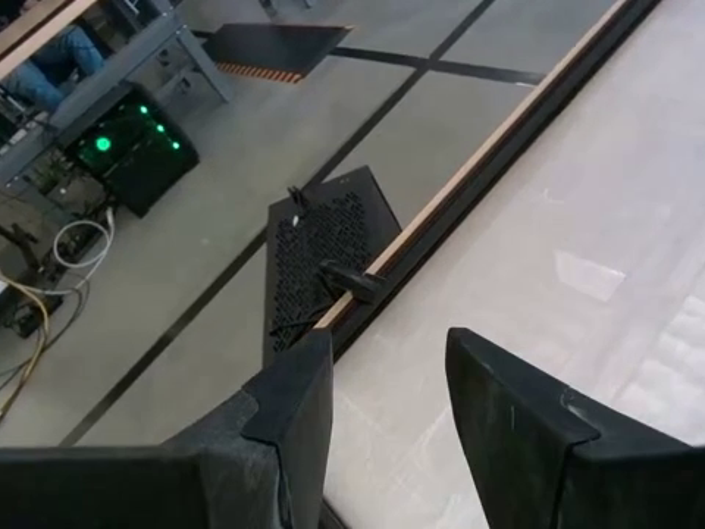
What depth does the camera see pixel [74, 344] at?
Estimated at 7ft.

How far would I have to move to get from pixel [25, 335] to pixel [171, 269] in a straight line?
About 3ft apart.

Could you estimate how far pixel [25, 221] is from the camera?
It's about 9ft away.

Pixel [285, 155]: how much farther than pixel [159, 404]?
About 2ft further away.

depth of pixel [25, 335]
Estimated at 7ft.

